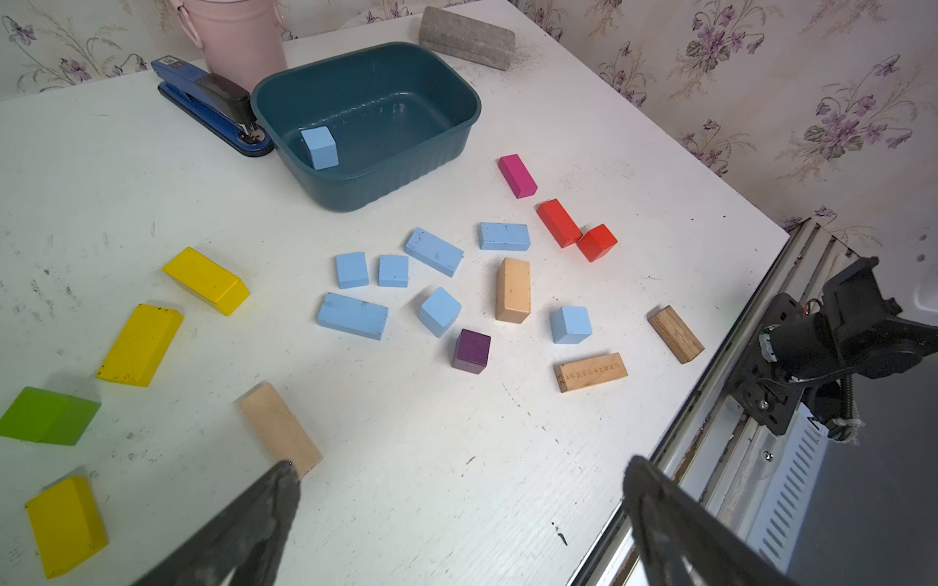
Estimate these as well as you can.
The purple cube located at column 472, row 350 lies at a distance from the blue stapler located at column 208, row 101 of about 0.382 meters.
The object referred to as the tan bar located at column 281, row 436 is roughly 0.079 meters long.
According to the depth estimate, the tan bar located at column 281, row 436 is 0.260 meters from the camera.
